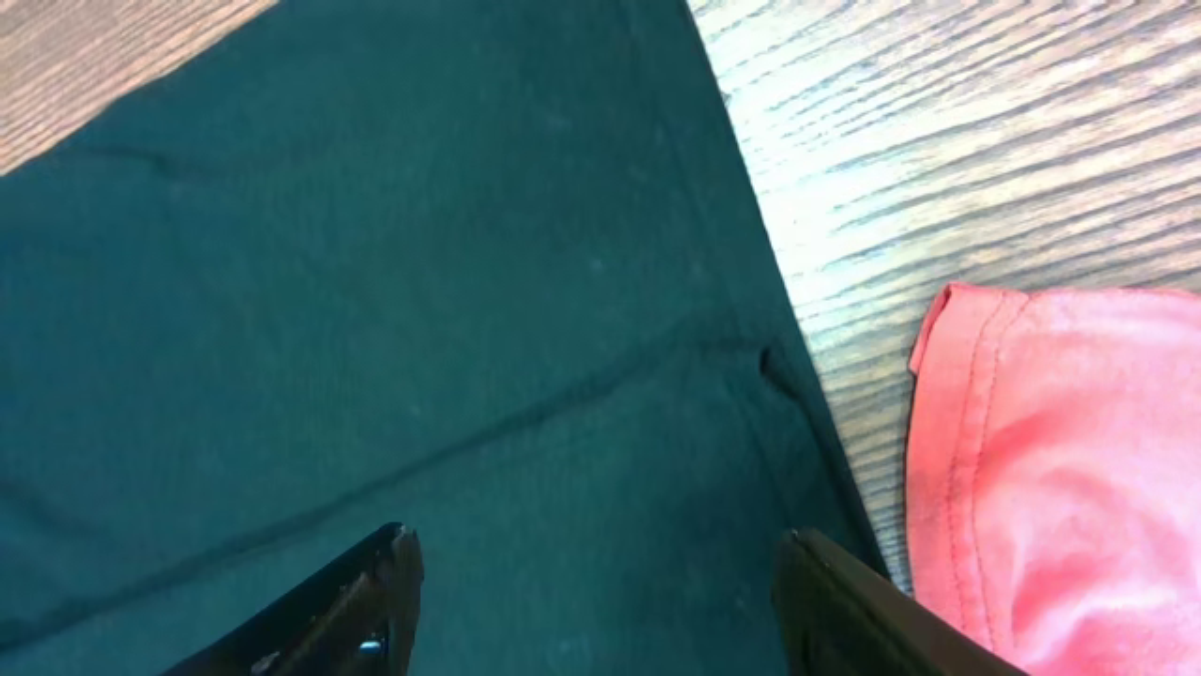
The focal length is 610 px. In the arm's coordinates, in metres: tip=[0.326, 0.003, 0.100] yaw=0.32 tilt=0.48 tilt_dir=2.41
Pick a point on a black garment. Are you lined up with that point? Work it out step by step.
Black garment: pixel (395, 299)
Where the gripper would land: (678, 436)
Gap right in the image ~ -0.108 m
Gap up in the image ~ 0.046 m
Image right, in the arm's axes = (cos(yaw), sin(yaw)) = (cos(0.32), sin(0.32)) = (0.949, 0.315)
Image up, in the arm's axes = (-sin(yaw), cos(yaw)) = (-0.315, 0.949)
Move = gap right * image right + gap up * image up = -0.108 * (0.949, 0.315) + 0.046 * (-0.315, 0.949) = (-0.117, 0.010) m
New position = tip + move = (0.326, 0.003) + (-0.117, 0.010) = (0.209, 0.013) m
Distance to move = sqrt((-0.117)**2 + 0.010**2) = 0.117 m
Lined up (within 0.02 m)? 0.117 >= 0.02, so no
